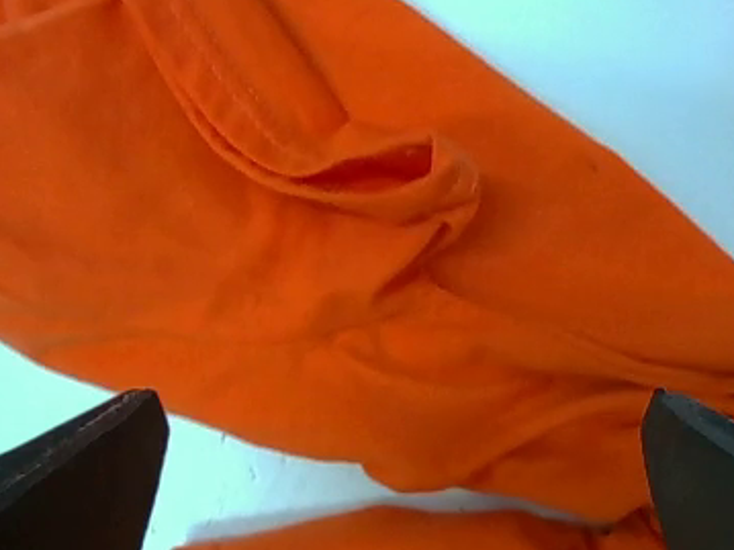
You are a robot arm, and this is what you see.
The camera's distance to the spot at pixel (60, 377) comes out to 28.4 cm.
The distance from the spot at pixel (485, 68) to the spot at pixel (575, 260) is 7.4 cm.
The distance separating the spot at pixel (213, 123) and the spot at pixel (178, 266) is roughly 4.8 cm.
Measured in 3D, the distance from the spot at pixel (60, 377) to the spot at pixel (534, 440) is 16.4 cm.
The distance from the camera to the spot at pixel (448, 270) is 26.8 cm.
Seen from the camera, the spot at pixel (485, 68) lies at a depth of 28.1 cm.
